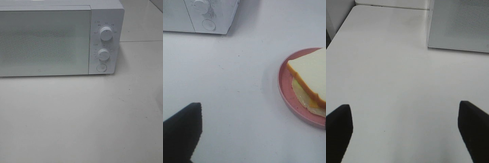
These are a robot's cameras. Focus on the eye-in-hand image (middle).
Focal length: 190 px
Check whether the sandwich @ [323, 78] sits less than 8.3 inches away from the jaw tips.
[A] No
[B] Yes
A
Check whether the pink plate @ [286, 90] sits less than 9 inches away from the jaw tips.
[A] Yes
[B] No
B
